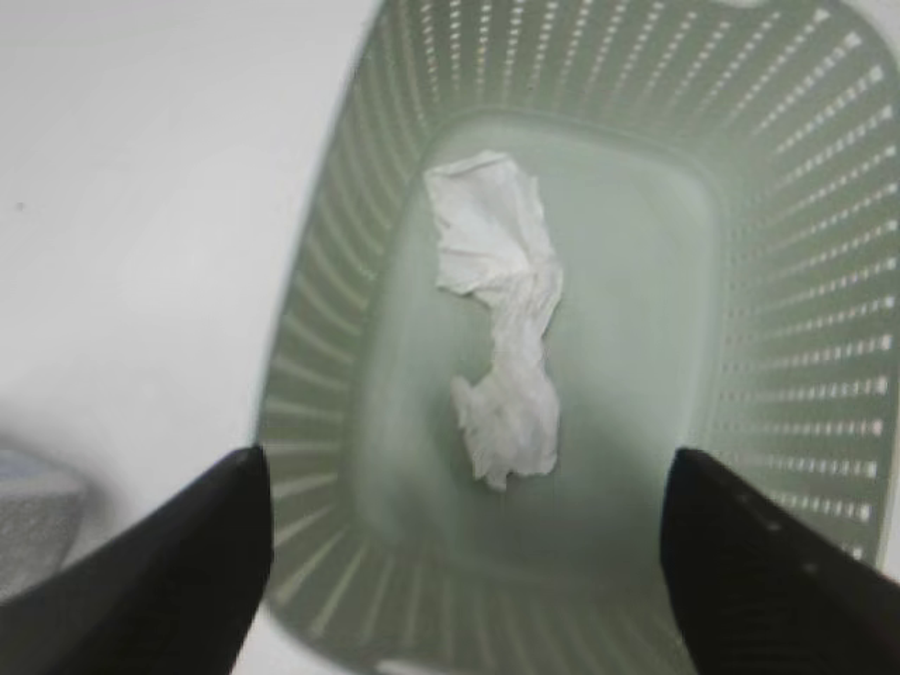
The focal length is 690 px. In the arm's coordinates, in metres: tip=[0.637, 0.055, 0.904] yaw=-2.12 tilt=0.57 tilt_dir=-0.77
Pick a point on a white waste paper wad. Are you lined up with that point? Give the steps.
White waste paper wad: pixel (495, 249)
Where the gripper would land: (405, 468)
Error right in the image ≈ 0.030 m
Error up in the image ≈ 0.081 m
Image right, in the arm's axes = (cos(yaw), sin(yaw)) = (cos(-2.12), sin(-2.12)) = (-0.522, -0.853)
Image up, in the arm's axes = (-sin(yaw), cos(yaw)) = (0.853, -0.522)
Move = error right × image right + error up × image up = 0.030 × (-0.522, -0.853) + 0.081 × (0.853, -0.522) = (0.053, -0.068) m
Target = tip + move = (0.637, 0.055) + (0.053, -0.068) = (0.690, -0.013) m
Distance to move = √(0.053² + (-0.068)²) = 0.086 m
Lined up (within 0.02 m)? 0.086 ≥ 0.02, so no
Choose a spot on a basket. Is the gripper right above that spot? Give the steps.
Basket: pixel (708, 144)
Where the gripper would land: (405, 468)
Error right in the image ≈ 0.110 m
Error up in the image ≈ 0.123 m
Image right, in the arm's axes = (cos(yaw), sin(yaw)) = (cos(-2.12), sin(-2.12)) = (-0.522, -0.853)
Image up, in the arm's axes = (-sin(yaw), cos(yaw)) = (0.853, -0.522)
Move = error right × image right + error up × image up = 0.110 × (-0.522, -0.853) + 0.123 × (0.853, -0.522) = (0.047, -0.158) m
Target = tip + move = (0.637, 0.055) + (0.047, -0.158) = (0.684, -0.103) m
Distance to move = √(0.047² + (-0.158)²) = 0.165 m
Lined up (within 0.02 m)? 0.165 ≥ 0.02, so no
